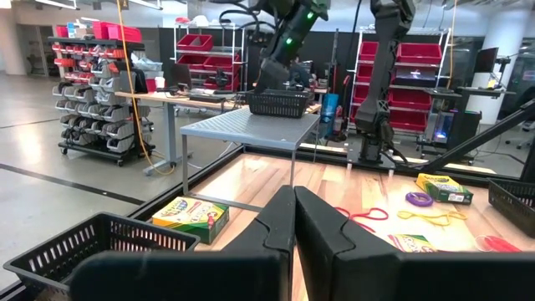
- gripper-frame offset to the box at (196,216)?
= 123 mm left; 176 mm down; 256 mm forward
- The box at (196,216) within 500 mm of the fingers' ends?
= yes
